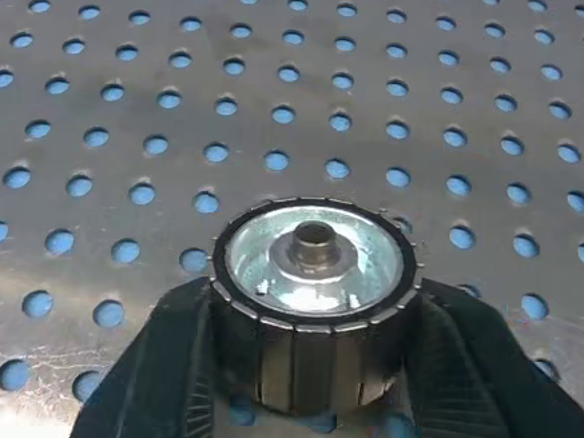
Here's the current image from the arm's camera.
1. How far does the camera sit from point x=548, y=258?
Roughly 137 millimetres.
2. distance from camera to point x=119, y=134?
Roughly 143 millimetres.
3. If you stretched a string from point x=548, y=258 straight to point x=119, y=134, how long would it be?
Roughly 116 millimetres.
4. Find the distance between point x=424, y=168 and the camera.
Roughly 149 millimetres.
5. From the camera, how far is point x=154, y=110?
Roughly 150 millimetres.
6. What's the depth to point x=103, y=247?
Roughly 123 millimetres.
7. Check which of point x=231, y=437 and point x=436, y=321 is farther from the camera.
Point x=231, y=437.
